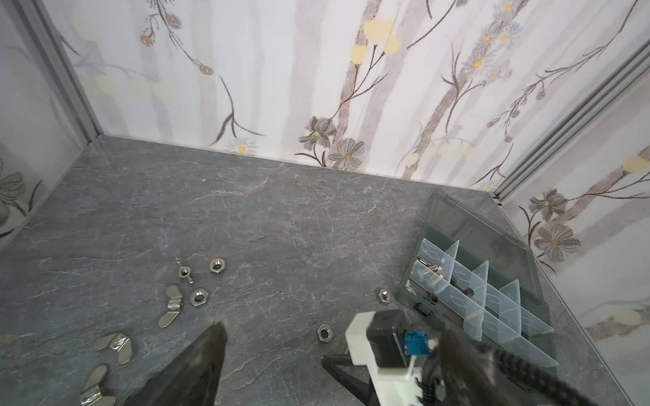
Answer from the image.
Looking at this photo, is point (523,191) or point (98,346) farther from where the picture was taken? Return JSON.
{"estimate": "point (523,191)"}

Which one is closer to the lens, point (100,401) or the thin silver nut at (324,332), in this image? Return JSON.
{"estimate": "point (100,401)"}

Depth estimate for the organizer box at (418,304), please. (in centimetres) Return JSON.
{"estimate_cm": 43.5}

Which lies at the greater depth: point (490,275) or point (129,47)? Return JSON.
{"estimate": "point (490,275)"}

